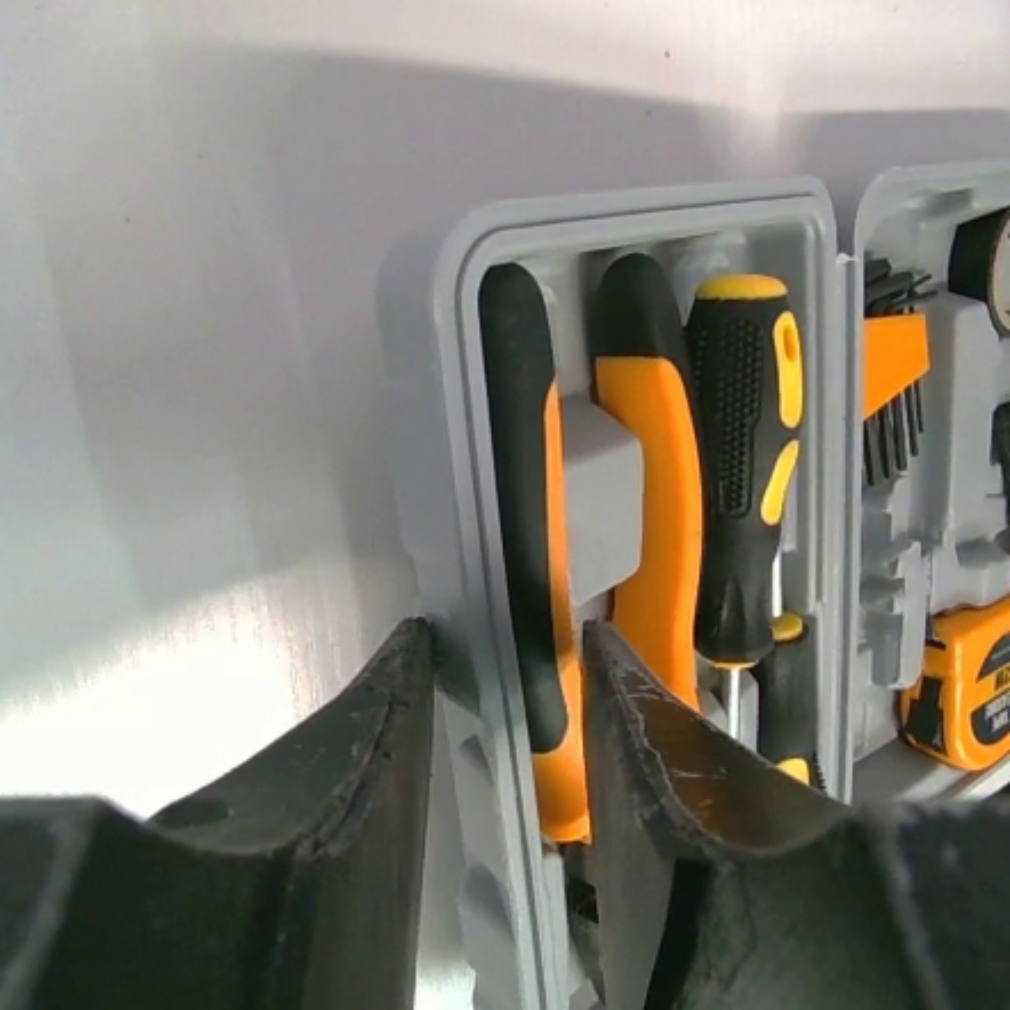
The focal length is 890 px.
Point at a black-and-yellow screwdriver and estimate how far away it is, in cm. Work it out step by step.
Location: (741, 334)
Opposite edges: (742, 274), (754, 663)
Apparent span = √((754 - 742)² + (663 - 274)²) = 389 px
Actual span ≈ 9.0 cm
Depth = focal length × actual span / apparent span = 890 × 9.0 / 389 = 20.6 cm
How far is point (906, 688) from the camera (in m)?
0.319
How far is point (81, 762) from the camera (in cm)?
15.6
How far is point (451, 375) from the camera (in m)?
0.135
